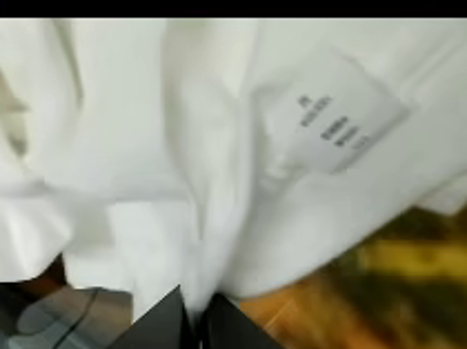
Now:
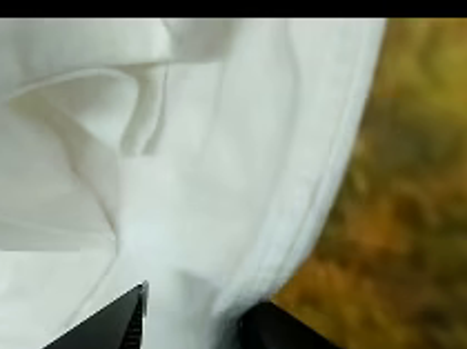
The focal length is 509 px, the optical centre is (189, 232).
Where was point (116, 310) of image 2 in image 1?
on the gripper
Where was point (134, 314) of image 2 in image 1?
on the gripper
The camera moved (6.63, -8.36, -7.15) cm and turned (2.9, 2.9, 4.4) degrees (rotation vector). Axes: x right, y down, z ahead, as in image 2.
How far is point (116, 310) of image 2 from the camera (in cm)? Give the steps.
In image 1: it moves with the camera, so can't triangulate
Depth by eye ≈ 17.0 cm
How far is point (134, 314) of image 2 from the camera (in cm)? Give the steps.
In image 1: it moves with the camera, so can't triangulate
Depth by eye ≈ 17.1 cm
